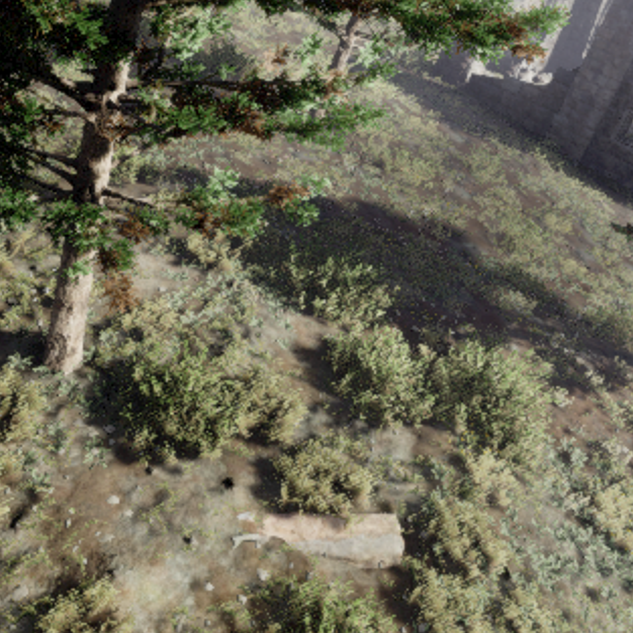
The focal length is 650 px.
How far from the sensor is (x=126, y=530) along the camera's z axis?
6558mm

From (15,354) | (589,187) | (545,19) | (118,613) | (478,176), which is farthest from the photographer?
(589,187)

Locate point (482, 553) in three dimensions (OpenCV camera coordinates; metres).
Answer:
(1.87, 2.55, 7.57)

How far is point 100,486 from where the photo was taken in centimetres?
685

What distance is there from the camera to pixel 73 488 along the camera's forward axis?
677cm

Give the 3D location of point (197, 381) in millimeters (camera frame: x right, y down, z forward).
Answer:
(-1319, 668, 7613)

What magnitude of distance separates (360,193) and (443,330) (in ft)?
14.1

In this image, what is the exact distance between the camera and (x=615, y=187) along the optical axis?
63.6 feet

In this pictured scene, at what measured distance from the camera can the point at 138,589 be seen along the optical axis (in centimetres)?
618

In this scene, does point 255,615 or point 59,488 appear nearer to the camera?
point 255,615

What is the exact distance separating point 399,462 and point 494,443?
152cm

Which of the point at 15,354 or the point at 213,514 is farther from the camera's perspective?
the point at 15,354

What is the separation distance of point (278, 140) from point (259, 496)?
9.37 m

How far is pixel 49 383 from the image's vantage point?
7643mm

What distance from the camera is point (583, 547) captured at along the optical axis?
835cm

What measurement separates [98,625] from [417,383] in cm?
513

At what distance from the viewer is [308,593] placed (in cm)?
643

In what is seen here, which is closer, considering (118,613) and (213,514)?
(118,613)

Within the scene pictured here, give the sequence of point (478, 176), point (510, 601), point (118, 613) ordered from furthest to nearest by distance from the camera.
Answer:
point (478, 176), point (510, 601), point (118, 613)

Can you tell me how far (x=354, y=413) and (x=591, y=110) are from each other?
15.7 meters

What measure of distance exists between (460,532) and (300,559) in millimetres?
1806

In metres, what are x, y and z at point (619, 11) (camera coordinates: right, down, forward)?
(9.33, -9.35, 18.11)

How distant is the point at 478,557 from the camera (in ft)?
24.9
